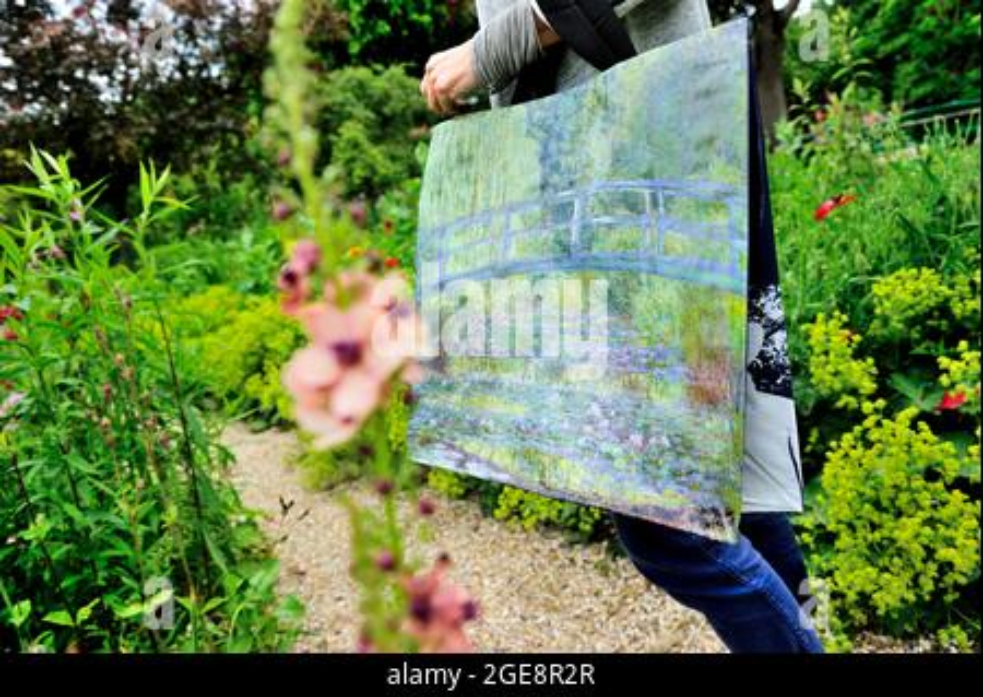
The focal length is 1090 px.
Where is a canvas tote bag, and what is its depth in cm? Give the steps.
Location: (610, 296)
Edges: (610, 68), (614, 510)
Span in pixels = √((614 − 610)² + (510 − 68)²) = 442 px
Actual span ≈ 45.5 cm
Distance from the camera = focal length × actual span ÷ span in pixels = 1090 × 45.5 ÷ 442 = 112.2 cm
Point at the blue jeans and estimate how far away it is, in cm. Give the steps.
Location: (730, 580)
Edges: (614, 521), (822, 647)
Span in pixels = √((822 − 614)² + (647 − 521)²) = 243 px
Actual span ≈ 27.9 cm
Distance from the camera = focal length × actual span ÷ span in pixels = 1090 × 27.9 ÷ 243 = 125.1 cm
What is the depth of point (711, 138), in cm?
105.5
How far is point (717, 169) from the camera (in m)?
1.053
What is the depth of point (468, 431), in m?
1.224
